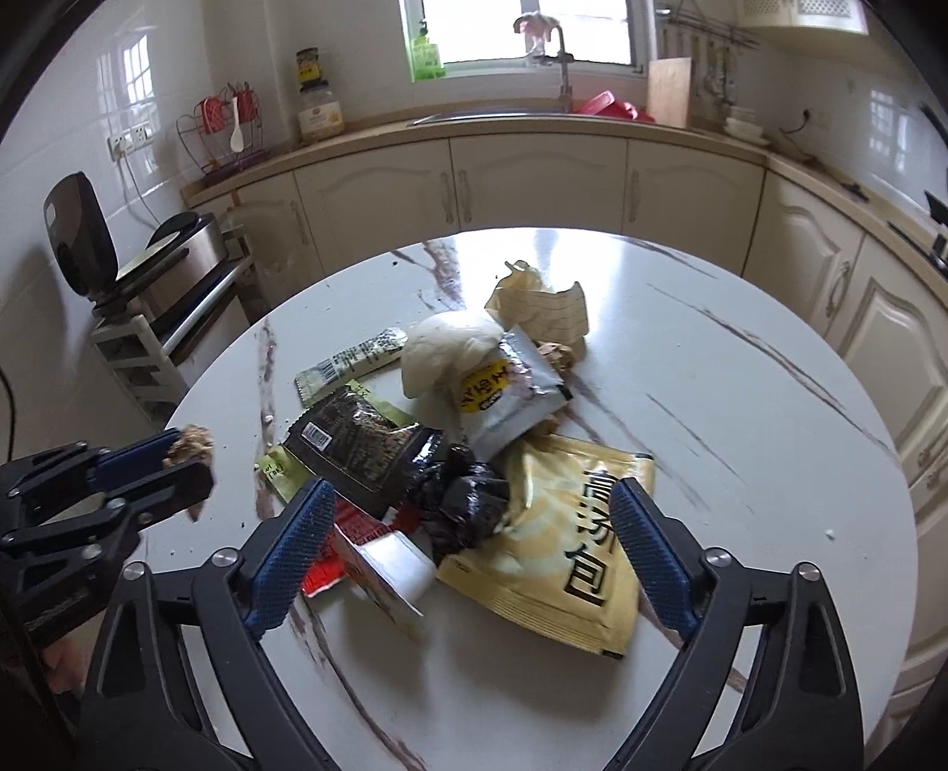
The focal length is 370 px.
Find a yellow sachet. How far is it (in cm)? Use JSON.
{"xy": [563, 552], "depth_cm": 11.7}
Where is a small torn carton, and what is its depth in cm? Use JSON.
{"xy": [386, 570], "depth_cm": 11.7}
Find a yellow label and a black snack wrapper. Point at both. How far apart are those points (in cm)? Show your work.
Yellow label: pixel (485, 386), depth ≈ 17.6 cm
Black snack wrapper: pixel (356, 445), depth ≈ 16.4 cm
Gap across the image ≈ 6.7 cm
Depth gap = 17.6 − 16.4 = 1.2 cm
Distance = √(gap across the image² + depth gap²) = √(6.7² + 1.2²) = 6.8 cm
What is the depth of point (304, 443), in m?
0.174
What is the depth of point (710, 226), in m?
0.759
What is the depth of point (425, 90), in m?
1.010
